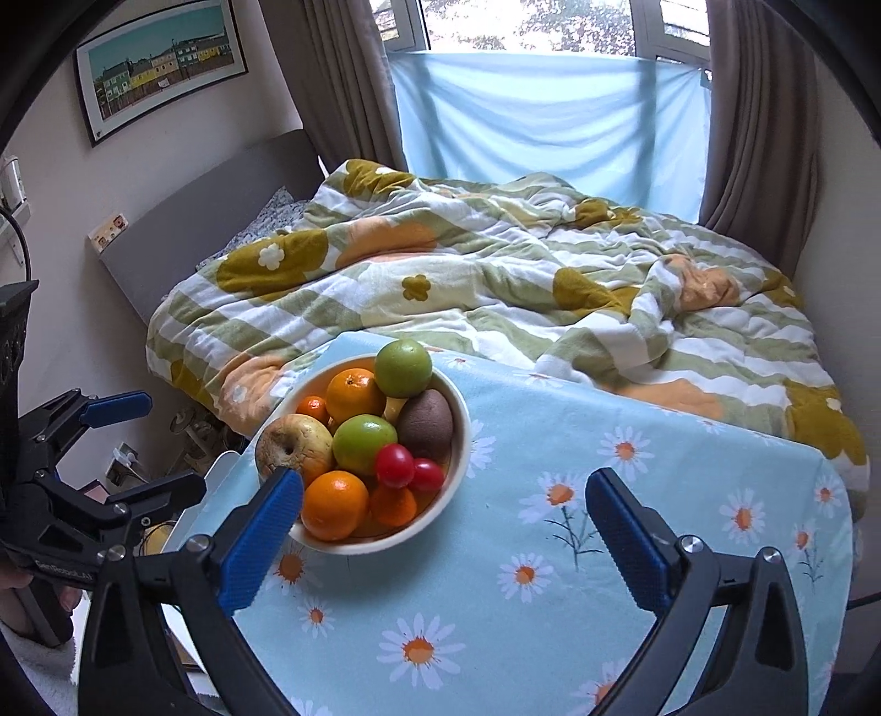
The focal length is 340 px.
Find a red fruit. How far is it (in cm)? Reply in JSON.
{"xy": [392, 466], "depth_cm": 23.8}
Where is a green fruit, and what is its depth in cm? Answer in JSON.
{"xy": [402, 366], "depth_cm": 28.8}
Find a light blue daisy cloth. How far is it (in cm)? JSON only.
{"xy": [502, 610], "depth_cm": 20.5}
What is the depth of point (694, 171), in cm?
87.3
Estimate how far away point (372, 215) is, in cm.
89.7
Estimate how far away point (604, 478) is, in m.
0.100
